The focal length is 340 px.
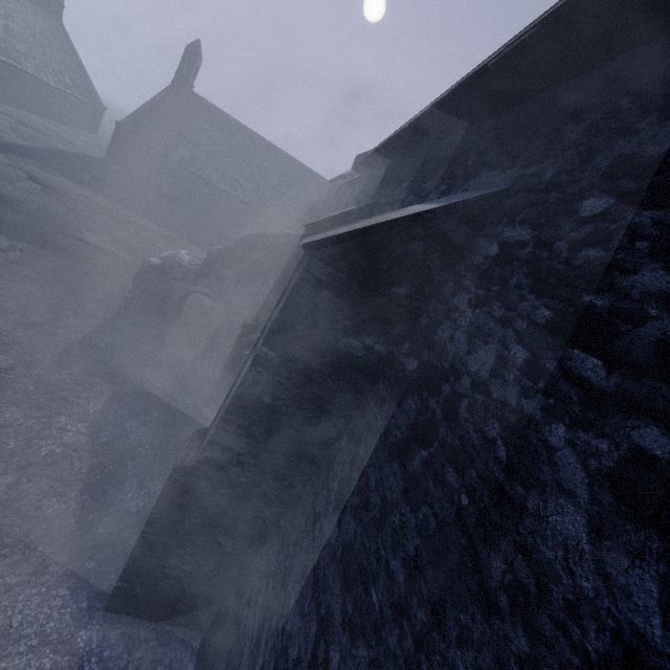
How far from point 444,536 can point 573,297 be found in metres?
1.33

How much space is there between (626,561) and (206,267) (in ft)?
35.0

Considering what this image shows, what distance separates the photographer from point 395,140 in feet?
19.5

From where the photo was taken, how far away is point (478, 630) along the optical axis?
4.32ft

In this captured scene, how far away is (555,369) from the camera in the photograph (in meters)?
1.54

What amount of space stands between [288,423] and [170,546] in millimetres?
2028

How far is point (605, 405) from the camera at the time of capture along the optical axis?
1.28m

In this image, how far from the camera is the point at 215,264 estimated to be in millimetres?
10117

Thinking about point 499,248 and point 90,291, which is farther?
point 90,291

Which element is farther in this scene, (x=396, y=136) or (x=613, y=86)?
(x=396, y=136)

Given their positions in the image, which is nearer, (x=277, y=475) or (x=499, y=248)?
(x=499, y=248)

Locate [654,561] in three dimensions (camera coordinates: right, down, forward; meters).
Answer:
(0.93, 0.66, 0.98)

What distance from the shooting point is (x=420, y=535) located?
1800mm

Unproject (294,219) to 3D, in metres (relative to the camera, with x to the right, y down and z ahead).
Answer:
(-3.96, -11.37, 32.94)

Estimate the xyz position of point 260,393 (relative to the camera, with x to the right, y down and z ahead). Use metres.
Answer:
(-0.68, 0.53, 3.06)

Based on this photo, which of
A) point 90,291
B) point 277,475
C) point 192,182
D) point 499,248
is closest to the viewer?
point 499,248

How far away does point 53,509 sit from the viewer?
4.51 meters

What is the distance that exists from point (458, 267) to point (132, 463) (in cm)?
600

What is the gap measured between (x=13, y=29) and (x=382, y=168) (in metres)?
39.1

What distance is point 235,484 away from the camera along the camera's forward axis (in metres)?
3.43

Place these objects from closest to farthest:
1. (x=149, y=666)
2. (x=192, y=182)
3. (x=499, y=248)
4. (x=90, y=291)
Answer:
(x=499, y=248), (x=149, y=666), (x=90, y=291), (x=192, y=182)

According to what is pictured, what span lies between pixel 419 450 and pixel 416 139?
16.9 feet

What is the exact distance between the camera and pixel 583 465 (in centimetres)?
126
